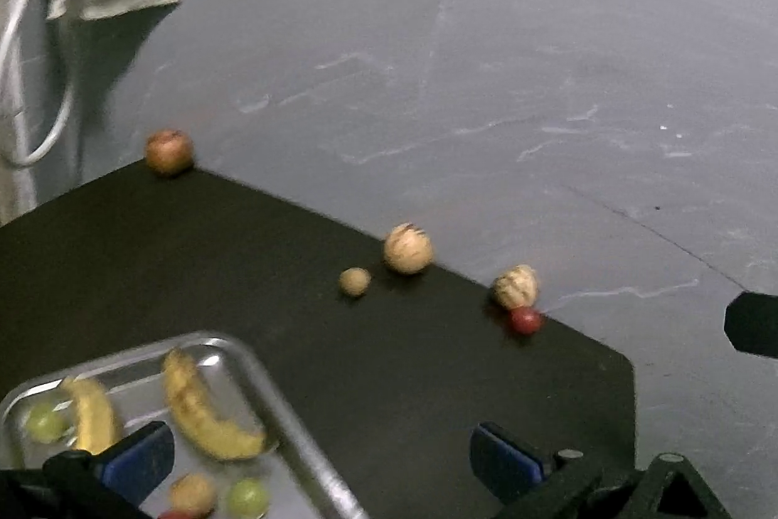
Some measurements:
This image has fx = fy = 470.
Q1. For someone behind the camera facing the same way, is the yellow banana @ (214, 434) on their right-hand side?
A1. no

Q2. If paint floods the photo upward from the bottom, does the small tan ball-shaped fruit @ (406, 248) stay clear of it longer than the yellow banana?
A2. yes

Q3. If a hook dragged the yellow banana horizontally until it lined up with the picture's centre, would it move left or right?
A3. right

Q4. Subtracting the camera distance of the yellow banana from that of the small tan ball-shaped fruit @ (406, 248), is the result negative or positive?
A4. positive

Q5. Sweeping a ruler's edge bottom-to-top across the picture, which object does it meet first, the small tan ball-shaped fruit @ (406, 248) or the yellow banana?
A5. the yellow banana

